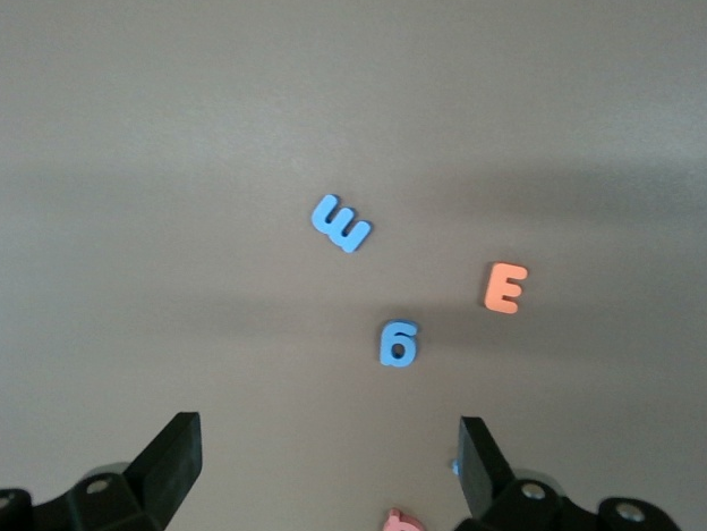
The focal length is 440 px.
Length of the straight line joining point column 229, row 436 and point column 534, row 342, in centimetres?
about 24.2 cm
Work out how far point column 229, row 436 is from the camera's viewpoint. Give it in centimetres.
about 34.8 cm
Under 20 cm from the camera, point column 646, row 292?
no
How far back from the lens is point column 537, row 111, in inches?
about 10.3 in
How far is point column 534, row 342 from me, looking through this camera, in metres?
about 0.292 m
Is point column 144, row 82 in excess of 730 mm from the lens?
no
